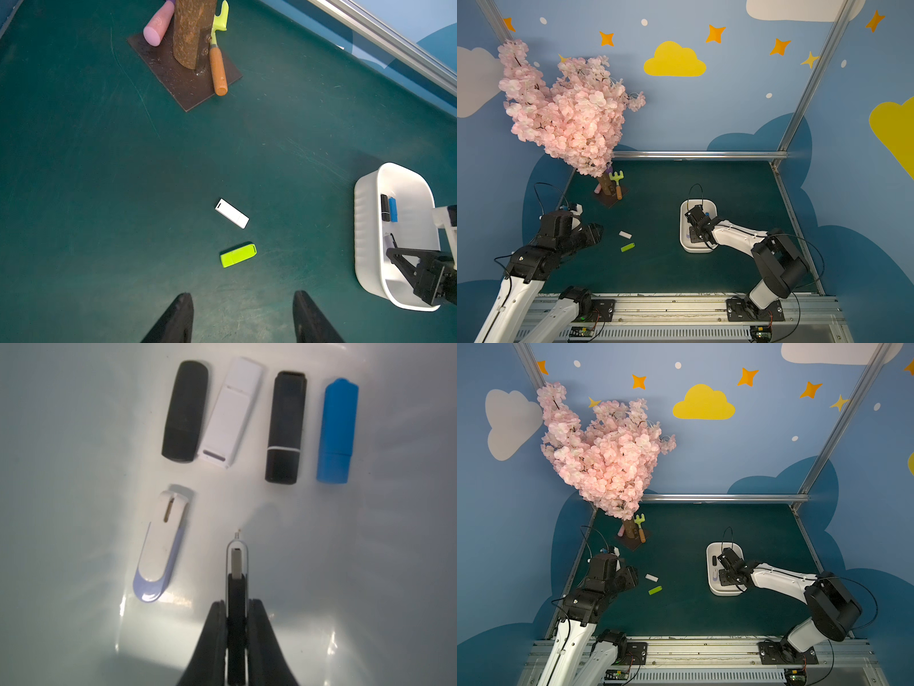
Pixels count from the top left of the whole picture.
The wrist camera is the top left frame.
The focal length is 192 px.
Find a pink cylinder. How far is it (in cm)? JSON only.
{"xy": [157, 28], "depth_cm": 29.1}
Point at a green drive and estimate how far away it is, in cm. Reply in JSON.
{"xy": [238, 255], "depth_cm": 29.5}
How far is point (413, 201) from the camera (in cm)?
42.9
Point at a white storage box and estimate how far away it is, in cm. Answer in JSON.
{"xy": [362, 225], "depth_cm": 37.0}
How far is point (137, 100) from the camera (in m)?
0.29
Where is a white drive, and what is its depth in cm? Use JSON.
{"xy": [231, 213], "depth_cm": 30.1}
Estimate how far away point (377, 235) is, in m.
0.33
